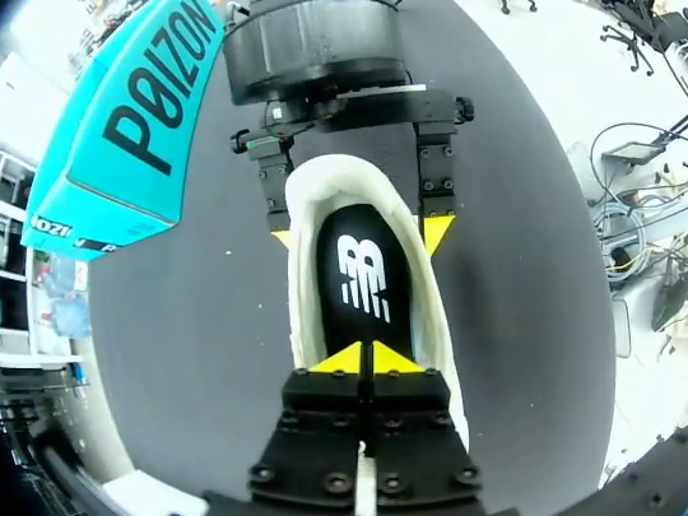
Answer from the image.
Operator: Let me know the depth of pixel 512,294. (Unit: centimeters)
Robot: 18.4cm
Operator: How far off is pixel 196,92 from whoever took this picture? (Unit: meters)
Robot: 0.281m
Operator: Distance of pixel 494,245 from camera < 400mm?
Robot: yep
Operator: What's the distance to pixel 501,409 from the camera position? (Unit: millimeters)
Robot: 171mm
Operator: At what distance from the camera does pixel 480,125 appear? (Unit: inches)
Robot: 8.3in
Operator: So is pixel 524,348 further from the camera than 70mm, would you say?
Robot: yep
